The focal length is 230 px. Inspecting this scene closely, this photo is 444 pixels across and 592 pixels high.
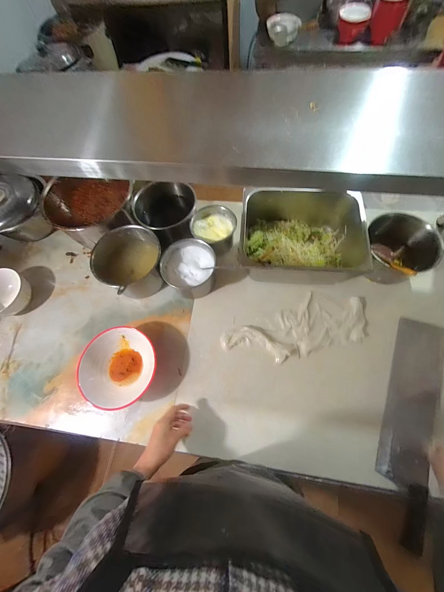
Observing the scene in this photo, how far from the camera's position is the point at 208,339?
0.652m

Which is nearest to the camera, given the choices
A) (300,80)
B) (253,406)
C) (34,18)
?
(253,406)

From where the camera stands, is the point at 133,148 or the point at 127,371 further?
the point at 133,148

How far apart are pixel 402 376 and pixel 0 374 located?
1.149 m

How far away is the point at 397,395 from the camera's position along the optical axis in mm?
572

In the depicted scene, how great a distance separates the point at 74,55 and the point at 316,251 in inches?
56.72

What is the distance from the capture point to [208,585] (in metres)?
0.184

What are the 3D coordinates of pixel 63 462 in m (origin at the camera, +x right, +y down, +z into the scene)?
(-0.888, 0.933, 1.264)

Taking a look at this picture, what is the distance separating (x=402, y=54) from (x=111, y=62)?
1.695 metres

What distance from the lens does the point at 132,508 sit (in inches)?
9.85

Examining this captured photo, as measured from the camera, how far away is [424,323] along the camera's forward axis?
0.625m

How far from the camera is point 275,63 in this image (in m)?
1.423

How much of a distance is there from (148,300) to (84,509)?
1.580 ft

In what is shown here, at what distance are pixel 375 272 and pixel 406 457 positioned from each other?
46.0 centimetres

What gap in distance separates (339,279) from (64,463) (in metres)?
1.691

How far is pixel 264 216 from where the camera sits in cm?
75.0

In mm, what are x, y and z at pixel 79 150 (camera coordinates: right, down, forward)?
(-833, -851, 1322)

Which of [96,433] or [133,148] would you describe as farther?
[133,148]

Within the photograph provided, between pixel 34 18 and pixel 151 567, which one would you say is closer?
pixel 151 567

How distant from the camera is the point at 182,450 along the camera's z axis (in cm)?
54.3

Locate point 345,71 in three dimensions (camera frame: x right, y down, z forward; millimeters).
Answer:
(793, -1438, 1449)

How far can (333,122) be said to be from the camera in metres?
1.641

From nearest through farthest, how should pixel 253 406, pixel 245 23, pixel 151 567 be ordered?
1. pixel 151 567
2. pixel 253 406
3. pixel 245 23
